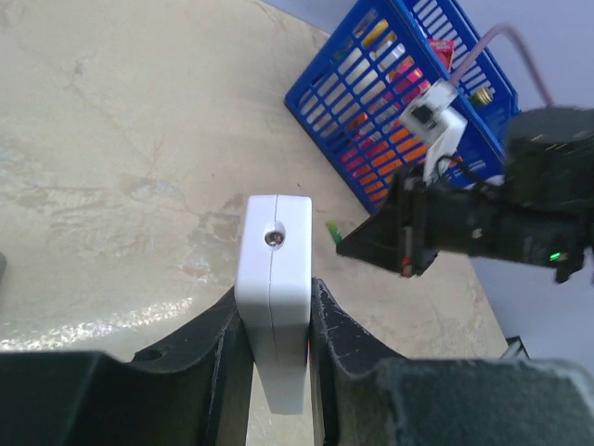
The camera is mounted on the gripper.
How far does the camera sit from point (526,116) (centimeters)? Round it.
Point (526,116) sits about 25cm away.
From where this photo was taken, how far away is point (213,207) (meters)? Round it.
0.37m.
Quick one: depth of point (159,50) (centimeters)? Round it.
About 40cm from the camera.
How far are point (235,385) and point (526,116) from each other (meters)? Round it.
Roughly 0.27m.
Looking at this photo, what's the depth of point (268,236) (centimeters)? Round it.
It's roughly 10cm from the lens.
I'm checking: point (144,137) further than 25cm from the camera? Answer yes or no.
yes
